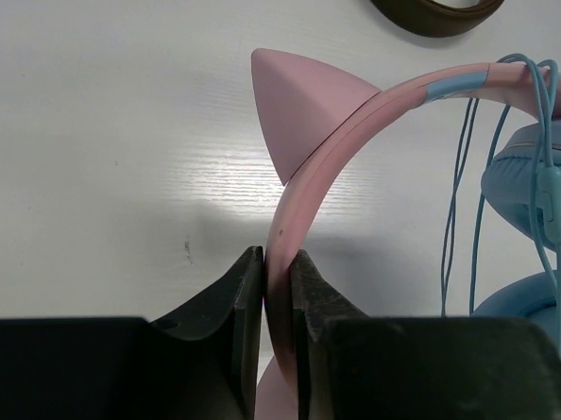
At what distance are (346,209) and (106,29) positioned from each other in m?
0.197

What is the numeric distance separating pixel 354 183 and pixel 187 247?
0.417ft

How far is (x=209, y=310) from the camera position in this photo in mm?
85

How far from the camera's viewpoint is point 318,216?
10.10 inches

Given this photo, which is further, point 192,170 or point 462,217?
point 462,217

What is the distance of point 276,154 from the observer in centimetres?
14.7

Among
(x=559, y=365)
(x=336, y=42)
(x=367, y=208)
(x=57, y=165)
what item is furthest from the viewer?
(x=336, y=42)

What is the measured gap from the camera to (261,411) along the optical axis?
0.509 ft

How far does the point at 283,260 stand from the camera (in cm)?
12.6

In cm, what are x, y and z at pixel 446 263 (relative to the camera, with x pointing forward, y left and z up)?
(28.2, -12.9, -4.2)

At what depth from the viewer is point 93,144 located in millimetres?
222

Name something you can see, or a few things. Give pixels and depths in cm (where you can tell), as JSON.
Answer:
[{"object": "headphones", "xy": [312, 161], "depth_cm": 12.8}, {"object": "cat ear", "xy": [303, 110], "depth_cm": 13.5}, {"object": "thin light blue cable", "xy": [552, 186]}]

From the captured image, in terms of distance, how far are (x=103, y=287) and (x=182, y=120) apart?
0.112m

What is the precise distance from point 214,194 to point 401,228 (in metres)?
0.141

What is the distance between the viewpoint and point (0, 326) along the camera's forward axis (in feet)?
0.113

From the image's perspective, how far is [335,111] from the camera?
0.426 ft

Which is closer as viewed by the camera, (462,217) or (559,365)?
(559,365)

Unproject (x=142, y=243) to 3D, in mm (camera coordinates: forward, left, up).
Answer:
(219, 81, -20)
